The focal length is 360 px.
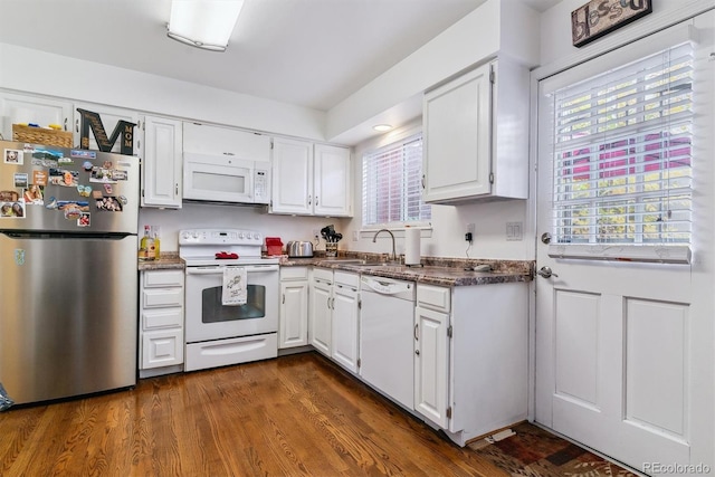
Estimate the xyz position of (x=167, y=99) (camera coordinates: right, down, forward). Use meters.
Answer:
(-1.63, -1.18, 3.06)

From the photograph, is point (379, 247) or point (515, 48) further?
point (379, 247)

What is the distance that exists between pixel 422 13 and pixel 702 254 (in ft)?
6.14

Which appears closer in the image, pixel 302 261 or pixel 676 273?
pixel 676 273

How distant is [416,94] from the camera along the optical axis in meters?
2.53

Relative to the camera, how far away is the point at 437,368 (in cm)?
191

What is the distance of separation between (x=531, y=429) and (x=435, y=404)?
0.63 metres

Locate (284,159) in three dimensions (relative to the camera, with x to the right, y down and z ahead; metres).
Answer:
(-0.74, -0.80, 3.62)

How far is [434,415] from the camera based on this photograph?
192 centimetres

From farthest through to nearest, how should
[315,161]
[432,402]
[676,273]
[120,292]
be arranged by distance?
[315,161], [120,292], [432,402], [676,273]

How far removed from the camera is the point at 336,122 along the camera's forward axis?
3607 mm

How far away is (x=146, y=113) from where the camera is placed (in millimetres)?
3002

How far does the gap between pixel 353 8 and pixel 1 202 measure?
2.45 m

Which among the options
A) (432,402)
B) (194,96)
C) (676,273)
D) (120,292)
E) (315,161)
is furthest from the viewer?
(315,161)

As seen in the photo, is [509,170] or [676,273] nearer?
[676,273]

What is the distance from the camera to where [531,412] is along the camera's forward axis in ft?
7.01

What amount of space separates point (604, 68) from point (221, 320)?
3.08m

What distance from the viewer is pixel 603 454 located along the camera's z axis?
1800 millimetres

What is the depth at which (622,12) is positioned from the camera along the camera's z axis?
67.5 inches

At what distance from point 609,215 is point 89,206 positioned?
3130mm

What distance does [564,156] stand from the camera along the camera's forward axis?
2002mm

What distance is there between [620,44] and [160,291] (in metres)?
3.28

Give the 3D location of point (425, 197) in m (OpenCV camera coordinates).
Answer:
(0.46, -0.28, 2.46)
